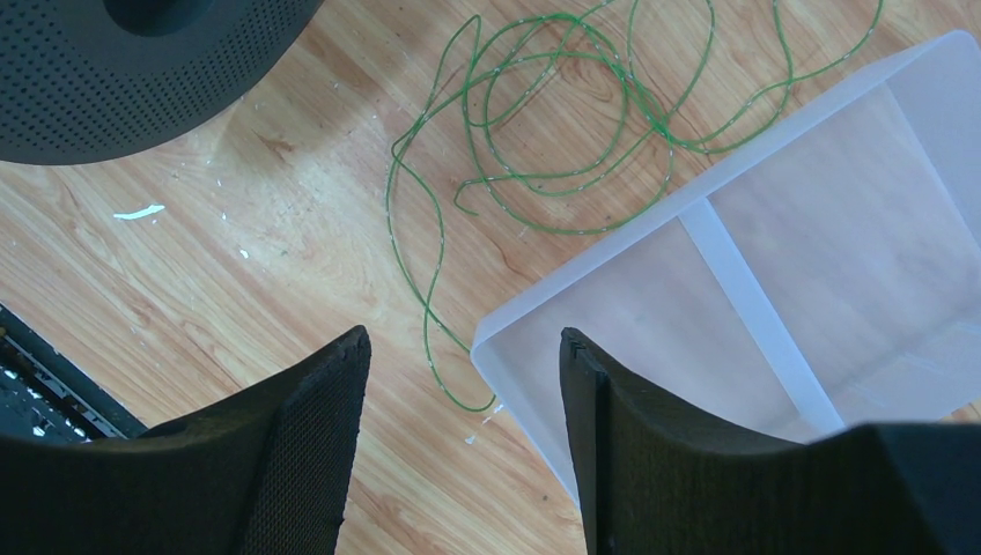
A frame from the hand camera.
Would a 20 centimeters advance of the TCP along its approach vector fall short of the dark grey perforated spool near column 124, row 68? no
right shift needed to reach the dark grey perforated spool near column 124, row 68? no
